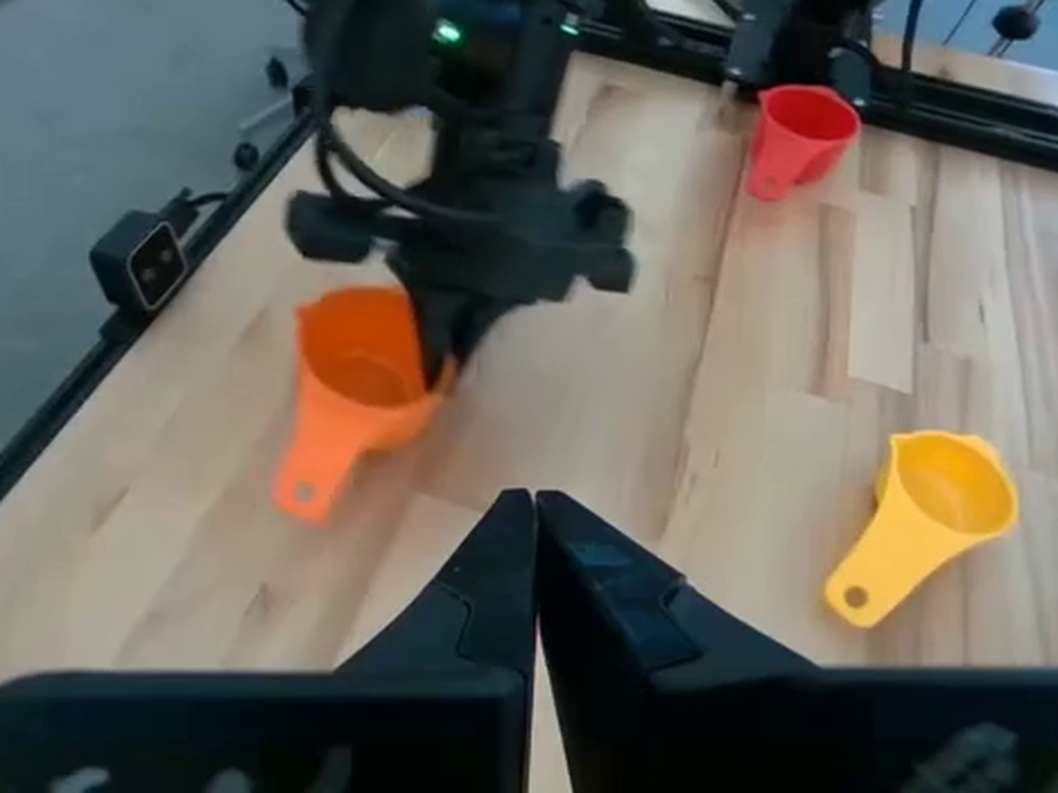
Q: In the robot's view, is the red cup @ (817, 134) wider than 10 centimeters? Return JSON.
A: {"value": false}
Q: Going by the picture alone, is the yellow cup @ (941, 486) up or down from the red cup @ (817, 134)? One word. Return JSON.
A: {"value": "down"}
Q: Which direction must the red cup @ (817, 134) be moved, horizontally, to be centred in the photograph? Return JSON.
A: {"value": "left"}
